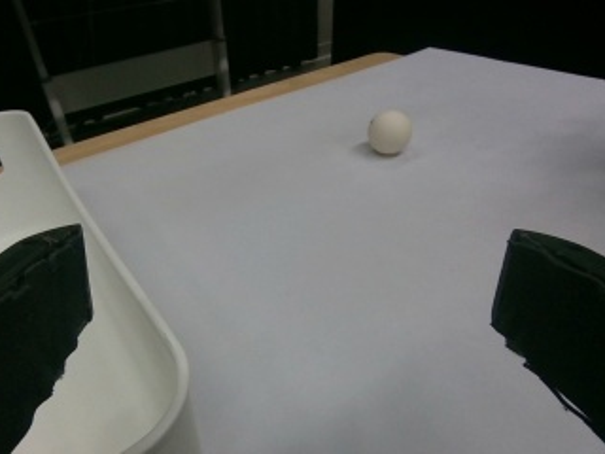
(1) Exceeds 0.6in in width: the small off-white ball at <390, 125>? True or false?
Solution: True
